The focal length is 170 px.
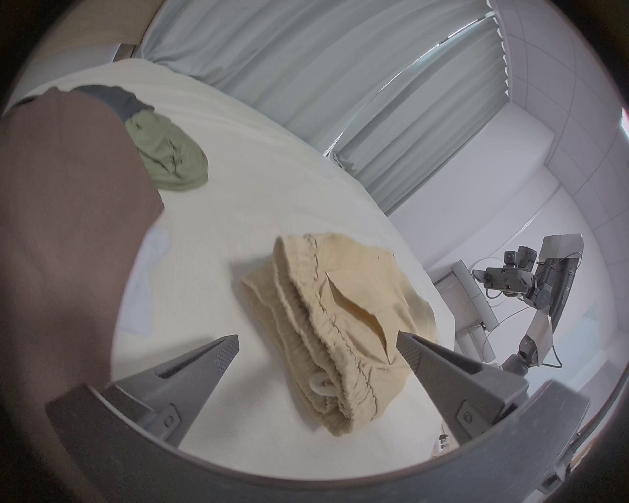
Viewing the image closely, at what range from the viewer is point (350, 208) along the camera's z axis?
1.839 feet

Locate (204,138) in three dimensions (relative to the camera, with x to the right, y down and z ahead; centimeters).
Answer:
(-19.7, -20.2, 23.6)

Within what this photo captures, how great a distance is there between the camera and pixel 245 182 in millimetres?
242

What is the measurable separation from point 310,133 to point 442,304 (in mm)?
1414

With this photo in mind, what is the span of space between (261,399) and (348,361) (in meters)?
0.07

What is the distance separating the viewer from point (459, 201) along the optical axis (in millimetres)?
1592

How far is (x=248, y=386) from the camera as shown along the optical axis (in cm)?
9.3

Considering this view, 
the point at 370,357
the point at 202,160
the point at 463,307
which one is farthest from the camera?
the point at 463,307

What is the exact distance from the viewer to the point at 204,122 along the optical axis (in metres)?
0.27

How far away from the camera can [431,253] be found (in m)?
1.84

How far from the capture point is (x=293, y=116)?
0.94 metres

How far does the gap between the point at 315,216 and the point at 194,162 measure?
0.743 ft

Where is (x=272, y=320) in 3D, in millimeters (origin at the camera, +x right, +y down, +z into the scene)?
(-34, 55, 129)

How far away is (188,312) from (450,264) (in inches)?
108.13

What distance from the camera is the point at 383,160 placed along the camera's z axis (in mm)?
1472

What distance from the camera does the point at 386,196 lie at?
1875 mm

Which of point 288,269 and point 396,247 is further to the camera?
point 396,247

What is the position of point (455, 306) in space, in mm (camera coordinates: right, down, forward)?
(2027, 790, 1943)

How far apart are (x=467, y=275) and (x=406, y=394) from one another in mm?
2381

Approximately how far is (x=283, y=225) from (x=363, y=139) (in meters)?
1.39

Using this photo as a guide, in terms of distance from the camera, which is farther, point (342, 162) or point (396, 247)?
point (342, 162)

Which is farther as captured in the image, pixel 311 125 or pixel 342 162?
pixel 342 162

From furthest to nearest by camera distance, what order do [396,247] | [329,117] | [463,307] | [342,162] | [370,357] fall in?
[463,307]
[342,162]
[329,117]
[396,247]
[370,357]
